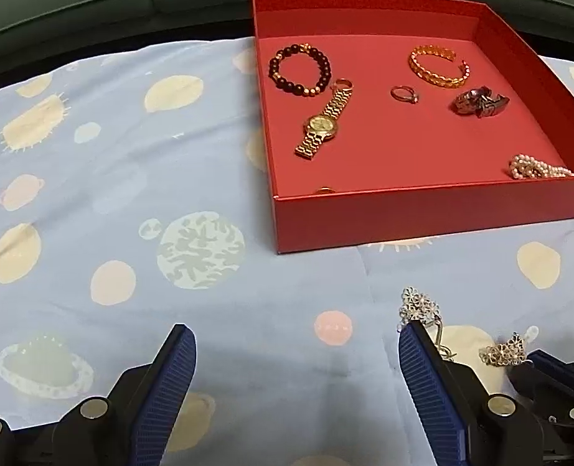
Give me the depth of the point at [251, 436].
161mm
distance from camera to the point at [452, 236]?
216mm
From the camera's point of view, is the point at [558, 203] or the point at [563, 165] farther away?
the point at [563, 165]
Looking at this photo, is the point at [428, 7] or the point at [360, 119] farther from where the picture was taken?
the point at [428, 7]
What depth does the camera see the point at [433, 292] at?
199mm
